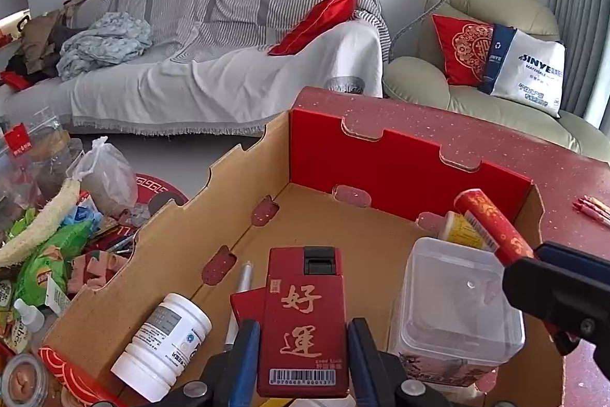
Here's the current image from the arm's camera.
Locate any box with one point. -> (258, 185)
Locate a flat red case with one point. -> (305, 324)
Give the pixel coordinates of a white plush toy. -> no white plush toy in this image
